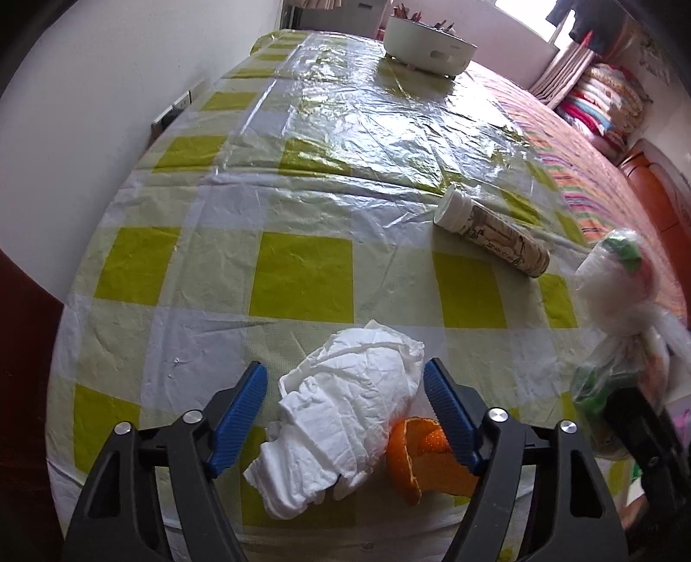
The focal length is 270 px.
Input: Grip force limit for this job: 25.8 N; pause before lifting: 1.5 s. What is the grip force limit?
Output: 25.8 N
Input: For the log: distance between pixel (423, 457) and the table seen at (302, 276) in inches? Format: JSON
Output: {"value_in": 4.5}
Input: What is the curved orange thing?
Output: It looks like a piece of orange peel.
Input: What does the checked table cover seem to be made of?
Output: Thin, shiny plastic
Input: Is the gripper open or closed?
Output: Open
